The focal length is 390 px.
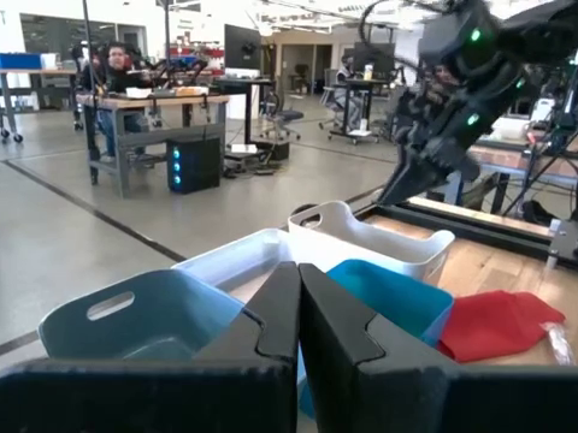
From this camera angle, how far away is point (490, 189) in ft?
8.019

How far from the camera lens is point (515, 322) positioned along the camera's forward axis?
1.559ft

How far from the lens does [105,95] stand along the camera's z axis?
3.125m

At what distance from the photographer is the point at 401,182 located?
0.501 meters

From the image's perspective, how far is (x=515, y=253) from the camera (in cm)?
69.5

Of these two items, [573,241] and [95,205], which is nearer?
[573,241]

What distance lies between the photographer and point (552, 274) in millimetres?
626

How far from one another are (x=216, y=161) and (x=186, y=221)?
94.8 cm

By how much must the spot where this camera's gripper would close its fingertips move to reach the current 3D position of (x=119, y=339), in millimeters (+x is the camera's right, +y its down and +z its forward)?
(-169, 101, 261)

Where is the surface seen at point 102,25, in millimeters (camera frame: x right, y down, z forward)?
(-2367, -2427, 4784)

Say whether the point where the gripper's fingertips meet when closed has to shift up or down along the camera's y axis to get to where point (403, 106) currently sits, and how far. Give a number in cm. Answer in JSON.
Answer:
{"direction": "up", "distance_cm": 14.9}

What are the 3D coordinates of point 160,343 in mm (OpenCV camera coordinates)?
(-135, 134, 399)

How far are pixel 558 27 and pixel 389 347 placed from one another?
49.7 centimetres

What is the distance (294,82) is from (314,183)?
2.278 metres

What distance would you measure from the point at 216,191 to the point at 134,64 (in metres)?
1.317

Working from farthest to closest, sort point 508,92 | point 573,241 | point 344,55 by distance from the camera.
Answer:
point 344,55 → point 573,241 → point 508,92

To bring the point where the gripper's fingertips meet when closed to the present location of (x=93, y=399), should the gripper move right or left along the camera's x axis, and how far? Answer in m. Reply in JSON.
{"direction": "left", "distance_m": 0.020}

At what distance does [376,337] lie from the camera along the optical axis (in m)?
0.066

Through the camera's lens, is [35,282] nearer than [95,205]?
Yes

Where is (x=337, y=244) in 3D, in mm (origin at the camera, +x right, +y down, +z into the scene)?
(60, 36, 499)

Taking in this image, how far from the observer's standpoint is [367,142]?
6107mm

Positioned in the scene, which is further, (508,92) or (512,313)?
(512,313)

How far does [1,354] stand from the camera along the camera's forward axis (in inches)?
60.32

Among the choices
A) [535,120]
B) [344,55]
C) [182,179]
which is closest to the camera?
[535,120]

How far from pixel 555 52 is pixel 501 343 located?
1.056 ft

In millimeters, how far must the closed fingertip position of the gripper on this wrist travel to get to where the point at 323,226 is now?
513

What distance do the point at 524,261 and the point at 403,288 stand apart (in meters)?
0.333
